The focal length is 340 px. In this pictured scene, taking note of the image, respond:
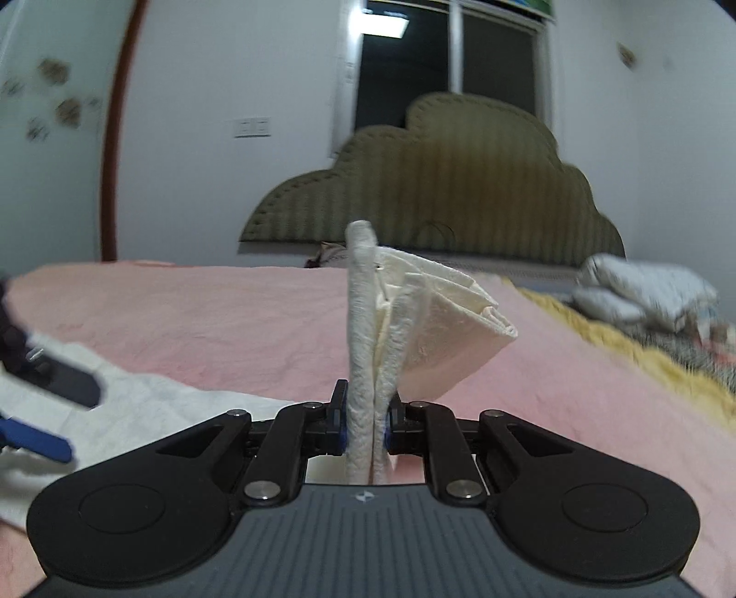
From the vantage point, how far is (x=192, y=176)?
1.350m

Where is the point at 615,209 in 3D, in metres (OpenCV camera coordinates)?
(1.512, -0.600, 1.601)

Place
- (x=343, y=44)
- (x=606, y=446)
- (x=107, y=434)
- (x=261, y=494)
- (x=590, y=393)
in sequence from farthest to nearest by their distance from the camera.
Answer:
(x=343, y=44) > (x=590, y=393) > (x=606, y=446) > (x=107, y=434) > (x=261, y=494)

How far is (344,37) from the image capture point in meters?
1.255

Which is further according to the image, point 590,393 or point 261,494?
point 590,393

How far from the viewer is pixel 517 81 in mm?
1409

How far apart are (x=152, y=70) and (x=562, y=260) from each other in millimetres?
2379

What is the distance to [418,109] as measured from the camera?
134.1cm

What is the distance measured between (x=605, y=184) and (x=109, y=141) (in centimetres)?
270.1

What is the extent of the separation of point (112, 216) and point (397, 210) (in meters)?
1.400

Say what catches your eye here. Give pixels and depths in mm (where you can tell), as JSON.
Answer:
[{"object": "bed", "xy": [230, 322], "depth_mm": 439}, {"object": "headboard", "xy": [460, 184], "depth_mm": 1442}, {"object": "pants", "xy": [368, 350]}]

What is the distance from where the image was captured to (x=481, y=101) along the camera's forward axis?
1366mm

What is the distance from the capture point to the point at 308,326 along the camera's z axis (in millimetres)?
445

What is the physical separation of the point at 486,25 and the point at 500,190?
0.998 metres

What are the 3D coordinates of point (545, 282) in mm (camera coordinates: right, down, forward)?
(861, -124, 1469)

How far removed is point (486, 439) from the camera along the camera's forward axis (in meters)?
0.081

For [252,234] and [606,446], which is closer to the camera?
[606,446]

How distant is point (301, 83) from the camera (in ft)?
4.260
